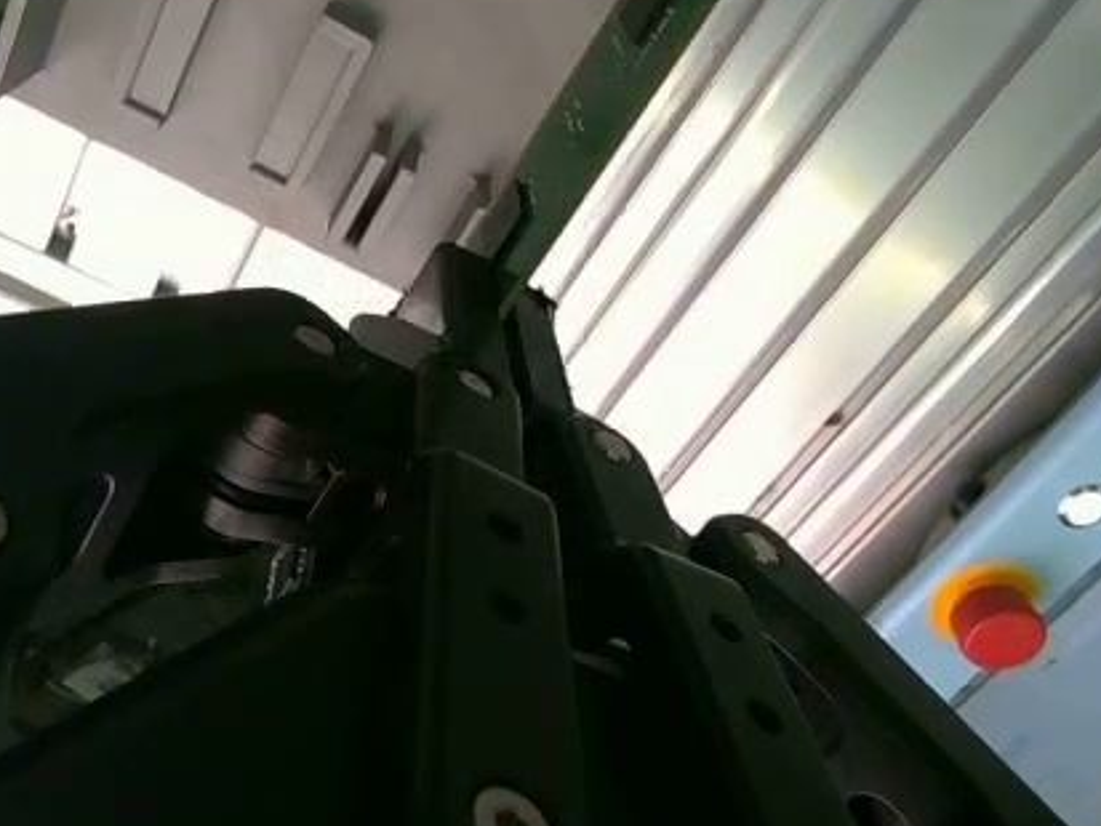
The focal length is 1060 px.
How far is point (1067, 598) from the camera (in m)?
0.38
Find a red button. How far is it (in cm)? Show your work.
Location: (995, 624)
Endpoints: (962, 652), (1033, 604)
Size in the image = √((1033 − 962)² + (652 − 604)²) = 86 px
Physical size ≈ 2.8 cm
Depth = focal length × physical size / size in the image = 1060 × 2.8 / 86 = 34.5 cm
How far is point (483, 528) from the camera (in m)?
0.09
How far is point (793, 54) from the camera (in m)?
0.32
